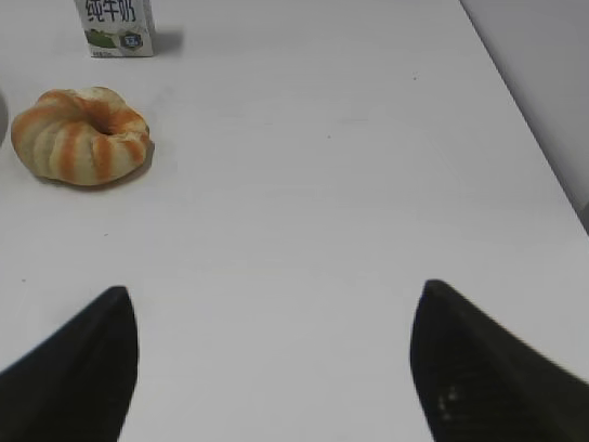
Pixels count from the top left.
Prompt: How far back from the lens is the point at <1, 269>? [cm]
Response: roughly 40.2 cm

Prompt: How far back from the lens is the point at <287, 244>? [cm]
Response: roughly 41.8 cm

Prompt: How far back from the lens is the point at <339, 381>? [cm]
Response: roughly 35.0 cm

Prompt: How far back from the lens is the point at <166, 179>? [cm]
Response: roughly 46.1 cm

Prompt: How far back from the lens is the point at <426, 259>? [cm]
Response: roughly 40.9 cm

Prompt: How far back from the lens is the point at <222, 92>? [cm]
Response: roughly 53.6 cm

